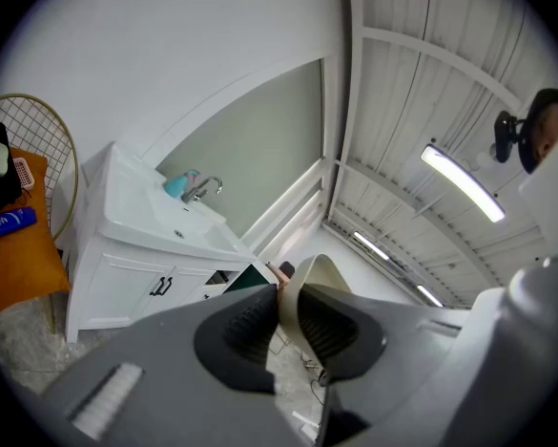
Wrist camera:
Question: the depth at the point at (352,150)?
Answer: Roughly 2.07 m

Question: Could you check which is nearer to the camera, the point at (348,122) or the point at (231,171)?
Answer: The point at (231,171)

Question: I'm trying to figure out if the point at (351,240) or the point at (261,246) is closer to the camera. Which?
Answer: The point at (261,246)

Question: What's the camera's distance to the point at (217,208)?
Answer: Roughly 1.36 m

Question: Camera distance of the point at (336,195)?
Answer: Roughly 3.22 m

Question: The point at (336,195) to the point at (231,171), how far?
Answer: Roughly 2.71 m

